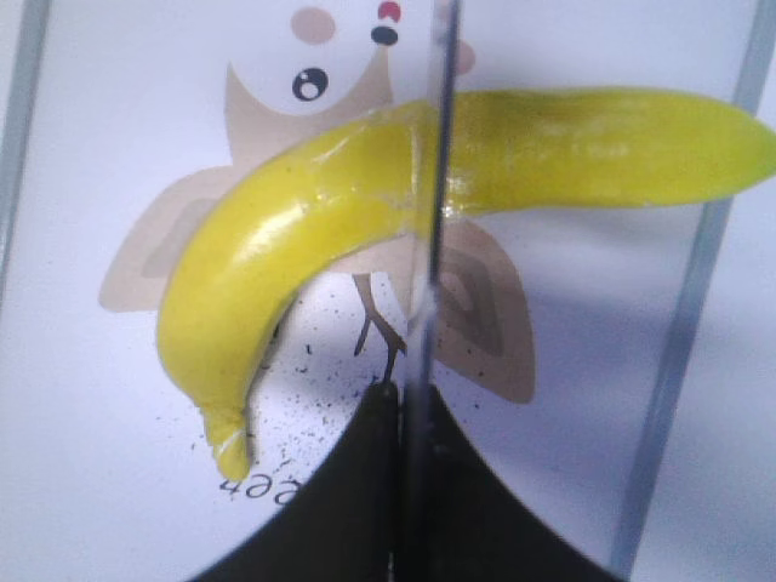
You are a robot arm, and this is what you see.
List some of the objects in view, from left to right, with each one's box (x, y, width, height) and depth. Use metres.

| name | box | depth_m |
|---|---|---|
| white cutting board | [0, 0, 772, 581] | 0.196 |
| yellow banana | [158, 89, 618, 391] | 0.152 |

